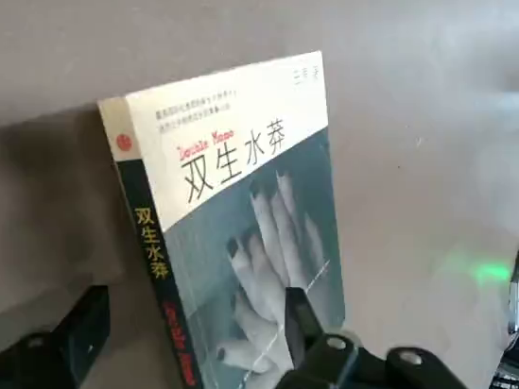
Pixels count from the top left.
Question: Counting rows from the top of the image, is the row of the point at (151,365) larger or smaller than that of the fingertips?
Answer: larger

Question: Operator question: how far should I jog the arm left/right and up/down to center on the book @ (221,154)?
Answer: 1.0 cm to the right; 6.0 cm up

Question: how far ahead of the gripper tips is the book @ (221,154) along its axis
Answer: 1.4 cm

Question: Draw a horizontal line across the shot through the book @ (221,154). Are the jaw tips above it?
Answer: no

